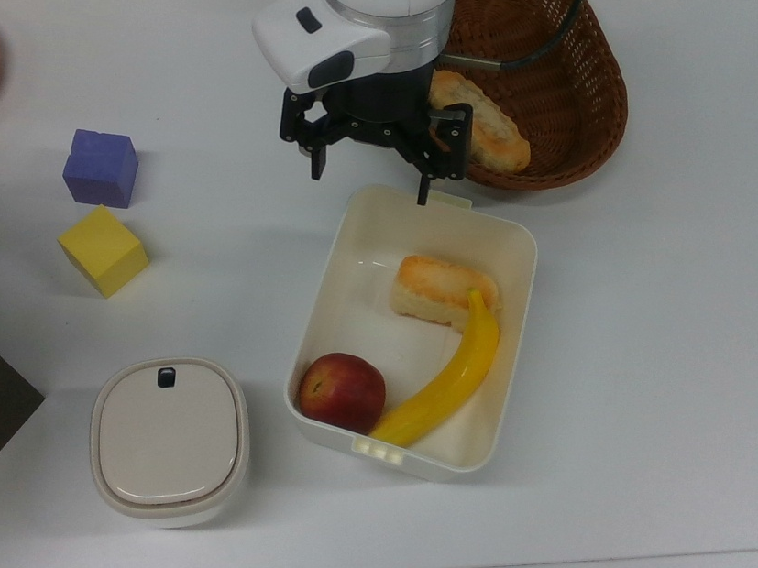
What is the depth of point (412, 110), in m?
0.580
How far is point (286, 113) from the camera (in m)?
0.638
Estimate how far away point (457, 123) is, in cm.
59.8
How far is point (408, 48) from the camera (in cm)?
51.4
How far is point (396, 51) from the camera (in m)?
0.515
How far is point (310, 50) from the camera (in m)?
0.503
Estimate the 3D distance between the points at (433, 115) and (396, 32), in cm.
11.6
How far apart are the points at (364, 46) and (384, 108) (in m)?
0.070
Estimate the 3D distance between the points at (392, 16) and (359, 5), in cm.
2.1
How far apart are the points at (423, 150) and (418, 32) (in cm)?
14.3
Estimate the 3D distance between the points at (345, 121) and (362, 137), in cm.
2.6
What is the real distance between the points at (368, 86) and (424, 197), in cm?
15.4
